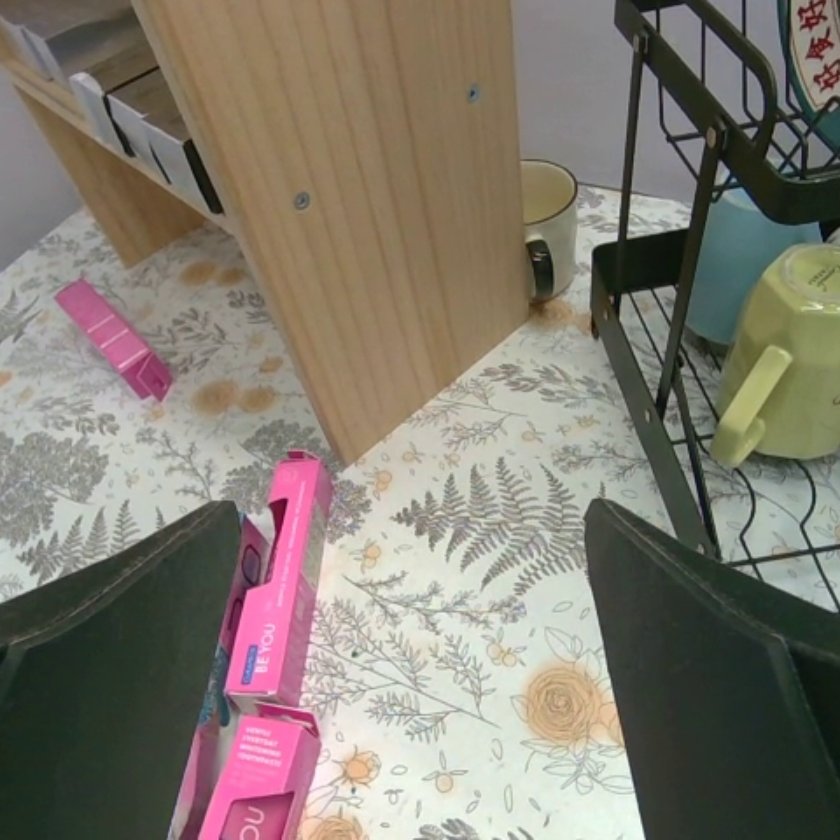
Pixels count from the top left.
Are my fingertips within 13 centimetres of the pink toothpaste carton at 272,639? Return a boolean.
False
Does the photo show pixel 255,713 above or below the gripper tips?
Below
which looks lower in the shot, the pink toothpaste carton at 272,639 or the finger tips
The pink toothpaste carton at 272,639
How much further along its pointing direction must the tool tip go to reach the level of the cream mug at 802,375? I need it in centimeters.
17.9
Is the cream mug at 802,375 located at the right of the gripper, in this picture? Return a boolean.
True
